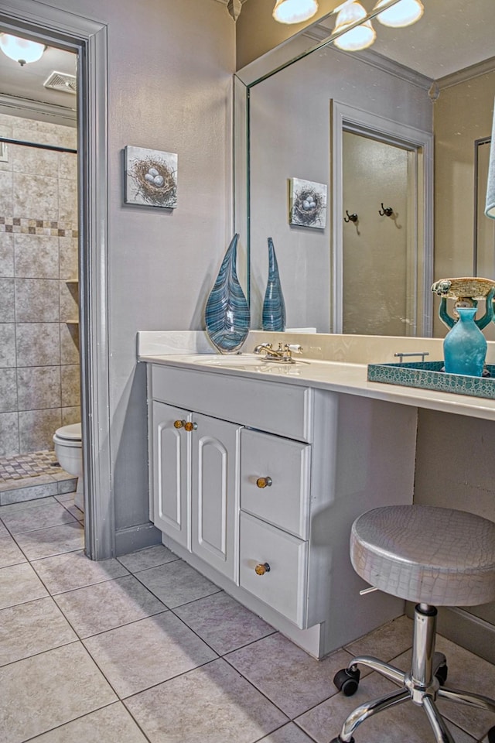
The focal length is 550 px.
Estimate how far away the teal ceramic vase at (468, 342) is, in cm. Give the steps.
Edge pixels: (472, 307), (463, 375)
Physical size ≈ 16.5 cm
Size in the image = √((472 - 463)² + (375 - 307)²) = 69 px
Distance from the camera = focal length × physical size / size in the image = 550 × 16.5 / 69 = 131.5 cm
